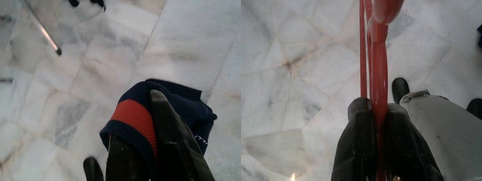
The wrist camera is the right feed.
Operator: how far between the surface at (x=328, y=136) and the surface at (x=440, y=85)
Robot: 56.0 centimetres
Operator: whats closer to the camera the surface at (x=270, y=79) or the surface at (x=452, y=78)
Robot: the surface at (x=452, y=78)
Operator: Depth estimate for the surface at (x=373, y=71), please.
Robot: 8.0 centimetres
